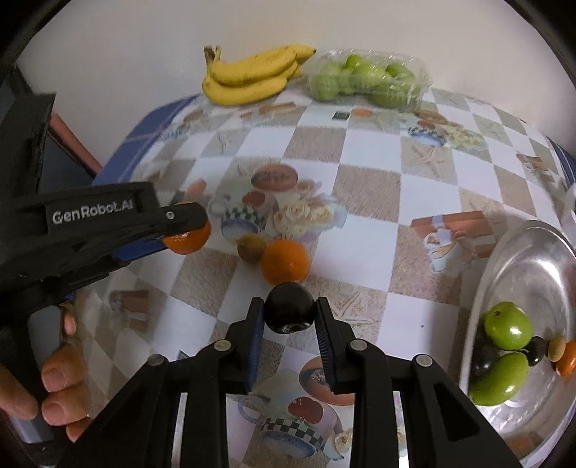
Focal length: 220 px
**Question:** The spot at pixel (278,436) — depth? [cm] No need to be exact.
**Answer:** 12 cm.

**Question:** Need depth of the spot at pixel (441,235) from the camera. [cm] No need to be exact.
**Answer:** 16 cm.

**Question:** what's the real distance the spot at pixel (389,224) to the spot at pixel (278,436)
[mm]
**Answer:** 198 mm.

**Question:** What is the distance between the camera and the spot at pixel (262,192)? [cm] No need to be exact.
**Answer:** 22 cm.

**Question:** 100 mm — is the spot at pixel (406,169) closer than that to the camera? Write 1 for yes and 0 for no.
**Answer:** 0

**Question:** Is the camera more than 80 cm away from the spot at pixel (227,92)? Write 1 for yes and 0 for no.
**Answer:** 0

